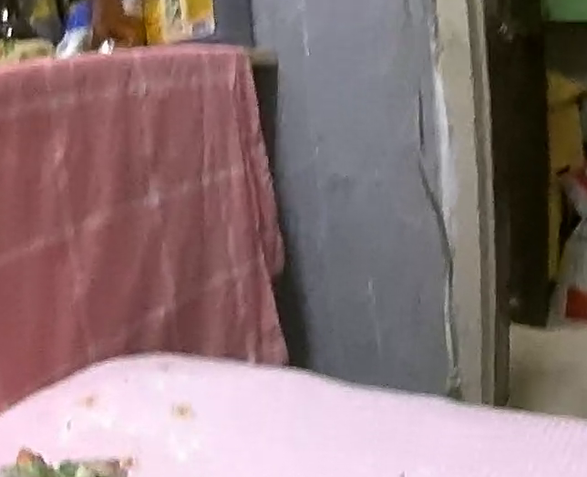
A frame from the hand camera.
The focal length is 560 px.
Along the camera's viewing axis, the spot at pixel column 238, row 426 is 0.29 meters out.
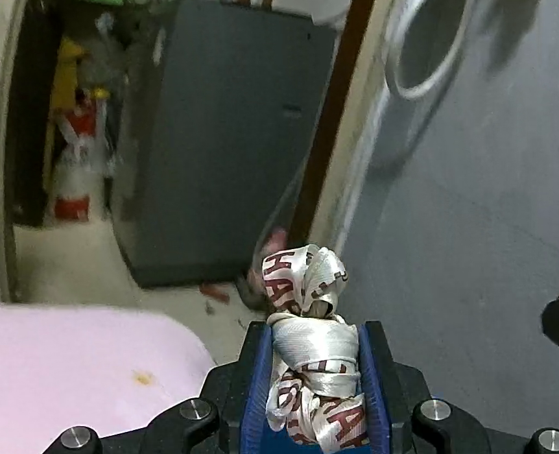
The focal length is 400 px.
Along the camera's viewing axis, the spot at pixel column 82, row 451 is 0.06 meters out.
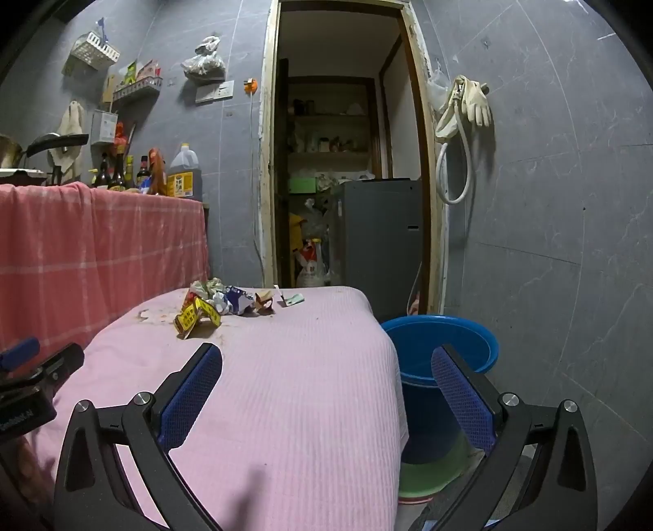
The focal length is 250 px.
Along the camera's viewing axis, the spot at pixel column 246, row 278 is 0.95 meters out.
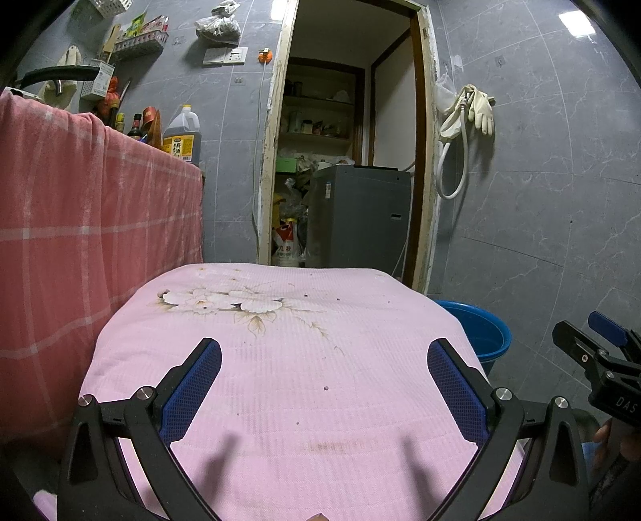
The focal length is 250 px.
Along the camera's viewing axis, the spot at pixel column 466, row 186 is 0.91 meters out.
